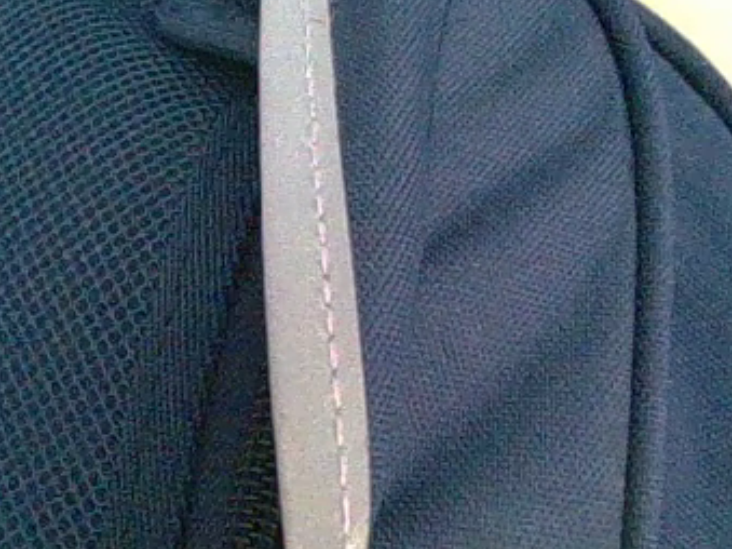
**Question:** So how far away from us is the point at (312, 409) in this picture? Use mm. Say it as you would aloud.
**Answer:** eighty-two millimetres

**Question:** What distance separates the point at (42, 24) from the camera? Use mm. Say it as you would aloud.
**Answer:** one hundred twenty-three millimetres

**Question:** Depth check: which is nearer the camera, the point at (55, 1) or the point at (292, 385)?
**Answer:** the point at (292, 385)

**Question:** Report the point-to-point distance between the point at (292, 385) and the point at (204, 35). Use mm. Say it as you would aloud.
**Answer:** sixty-one millimetres

